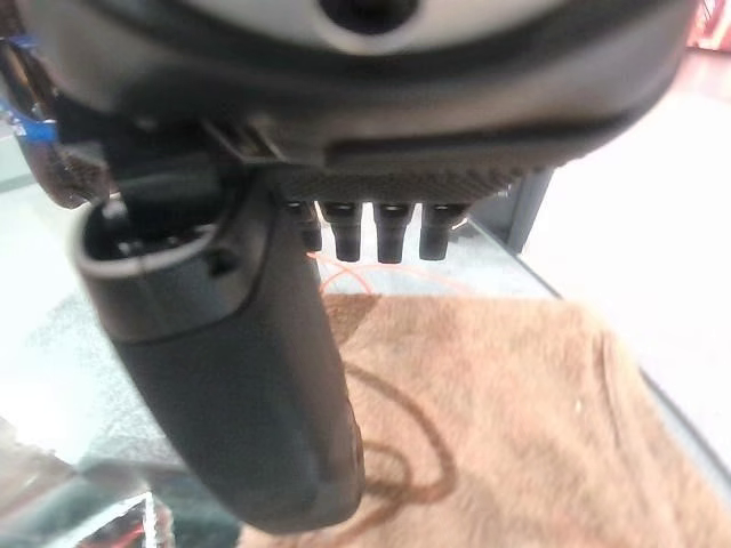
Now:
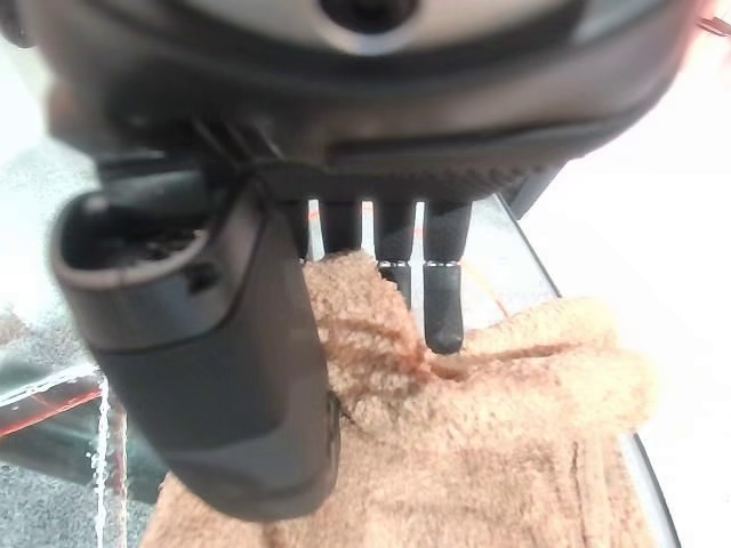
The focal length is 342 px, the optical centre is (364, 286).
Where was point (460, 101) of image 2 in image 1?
on the gripper
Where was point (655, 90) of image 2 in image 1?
on the gripper
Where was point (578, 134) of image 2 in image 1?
on the gripper
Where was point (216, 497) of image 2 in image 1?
on the gripper
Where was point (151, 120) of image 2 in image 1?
on the gripper
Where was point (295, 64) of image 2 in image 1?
on the gripper
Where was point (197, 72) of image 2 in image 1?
on the gripper
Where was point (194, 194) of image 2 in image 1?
on the gripper
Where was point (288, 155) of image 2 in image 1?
on the gripper
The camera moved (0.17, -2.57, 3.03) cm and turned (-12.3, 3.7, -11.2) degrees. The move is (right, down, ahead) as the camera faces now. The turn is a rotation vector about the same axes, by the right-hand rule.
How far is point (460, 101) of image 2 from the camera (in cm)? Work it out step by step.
Same point in image 1: it moves with the camera, so can't triangulate
Estimated depth ~ 4.6 cm
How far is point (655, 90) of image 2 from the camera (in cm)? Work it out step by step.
Same point in image 1: it moves with the camera, so can't triangulate
Estimated depth ~ 4.8 cm
